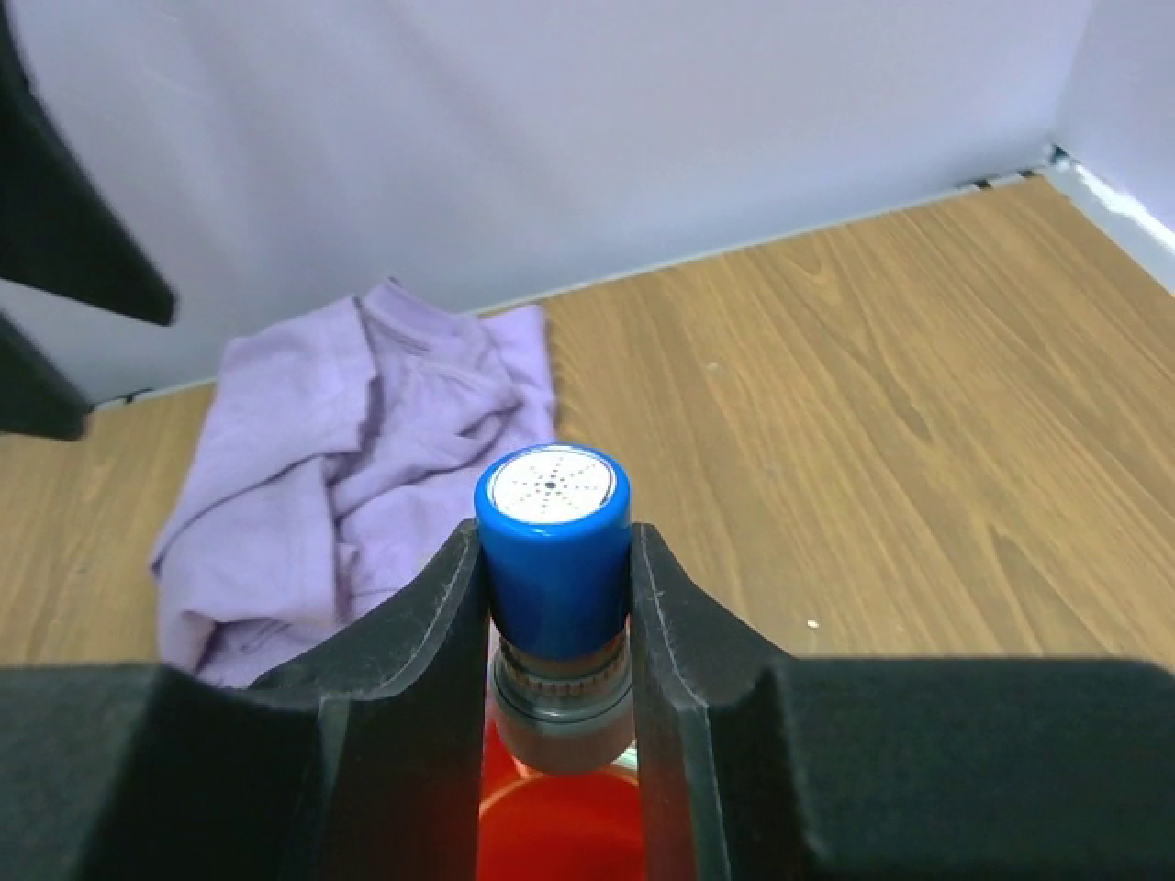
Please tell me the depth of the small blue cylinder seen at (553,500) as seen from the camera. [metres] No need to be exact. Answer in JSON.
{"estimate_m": 0.12}

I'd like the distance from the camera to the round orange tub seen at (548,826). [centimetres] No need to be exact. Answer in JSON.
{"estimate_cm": 17}

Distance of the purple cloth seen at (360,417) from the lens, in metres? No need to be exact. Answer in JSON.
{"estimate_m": 0.35}

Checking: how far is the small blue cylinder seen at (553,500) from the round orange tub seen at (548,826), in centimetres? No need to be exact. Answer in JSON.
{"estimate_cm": 9}

